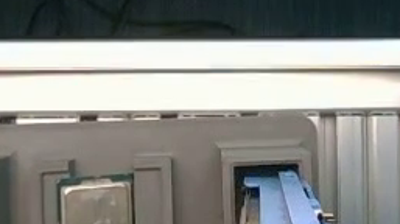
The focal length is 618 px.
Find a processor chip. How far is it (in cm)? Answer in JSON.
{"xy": [95, 217], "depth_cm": 28.6}
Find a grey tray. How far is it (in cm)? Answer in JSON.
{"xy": [181, 154], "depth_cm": 29.6}
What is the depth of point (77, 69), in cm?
30.4
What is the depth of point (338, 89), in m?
0.312
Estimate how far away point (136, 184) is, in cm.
28.8
